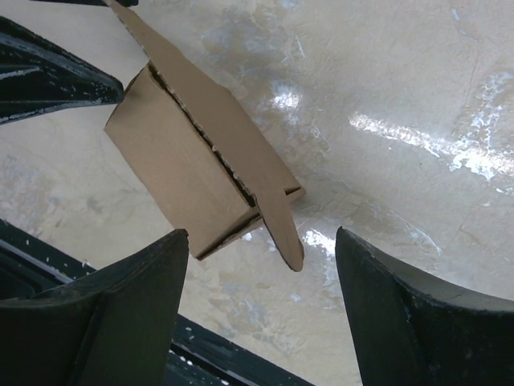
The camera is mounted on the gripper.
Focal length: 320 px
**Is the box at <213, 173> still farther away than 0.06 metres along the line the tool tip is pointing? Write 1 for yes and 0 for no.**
0

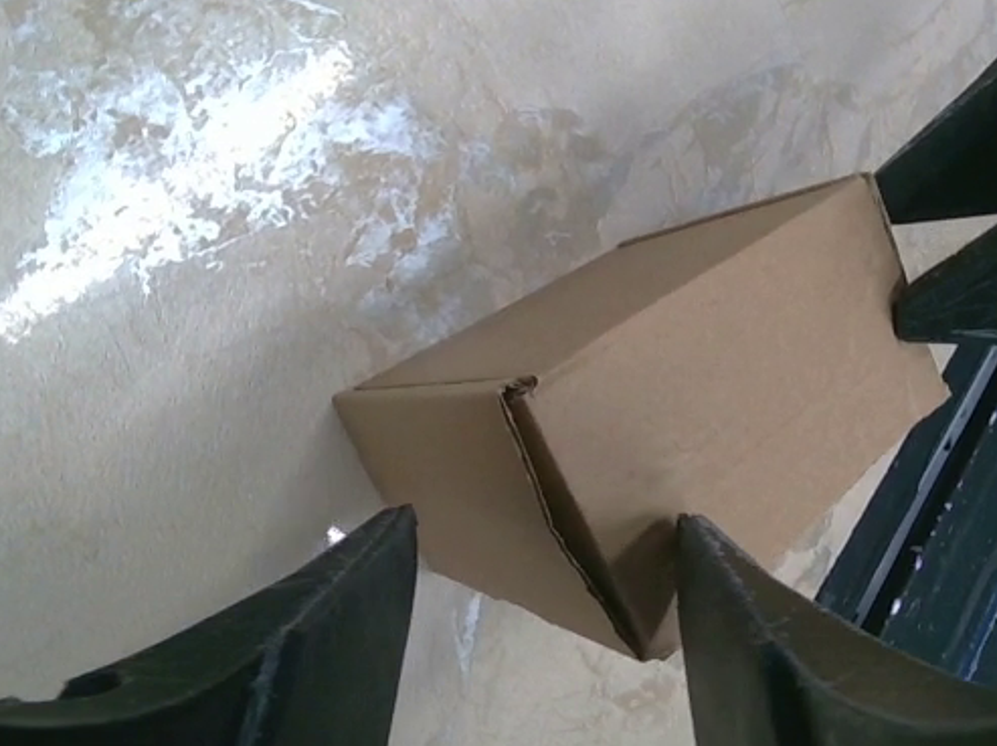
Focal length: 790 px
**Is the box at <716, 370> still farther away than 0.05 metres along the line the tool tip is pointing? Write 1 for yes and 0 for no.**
0

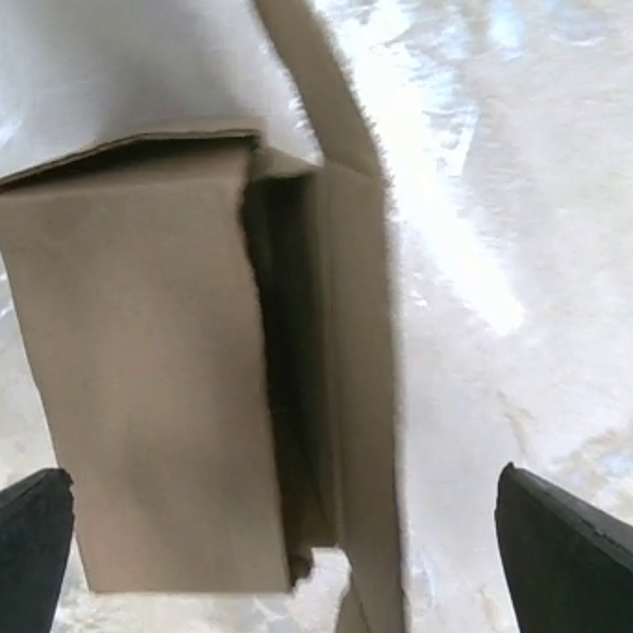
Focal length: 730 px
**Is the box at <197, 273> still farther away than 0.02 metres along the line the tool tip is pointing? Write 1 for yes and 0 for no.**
1

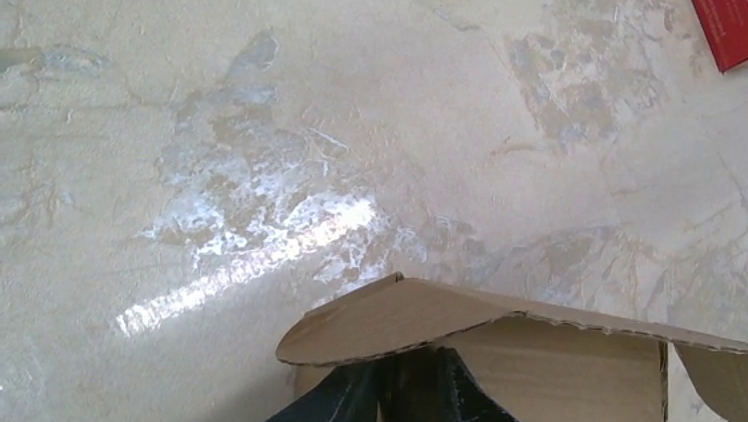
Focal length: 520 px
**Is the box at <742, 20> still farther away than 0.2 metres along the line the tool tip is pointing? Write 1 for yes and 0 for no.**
1

